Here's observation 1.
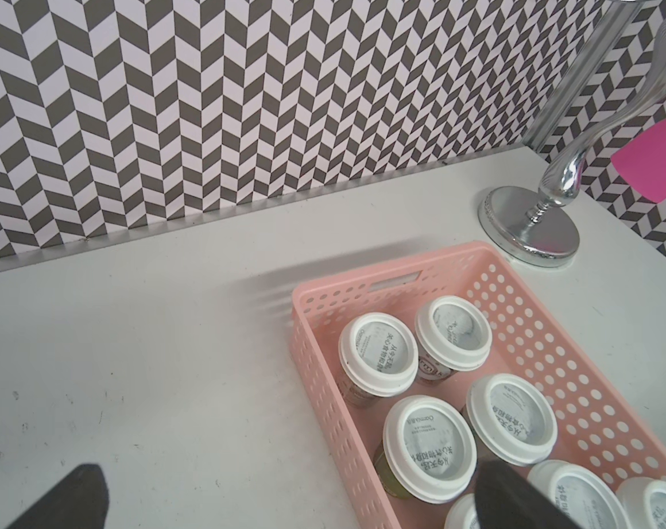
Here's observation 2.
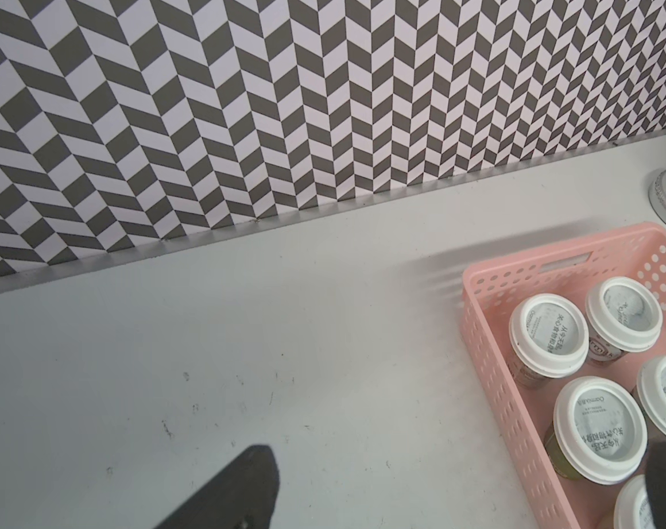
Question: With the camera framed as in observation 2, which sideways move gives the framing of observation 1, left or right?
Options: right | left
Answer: right

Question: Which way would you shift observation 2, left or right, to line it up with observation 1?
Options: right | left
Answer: left

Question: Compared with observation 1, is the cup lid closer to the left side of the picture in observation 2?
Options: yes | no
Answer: no

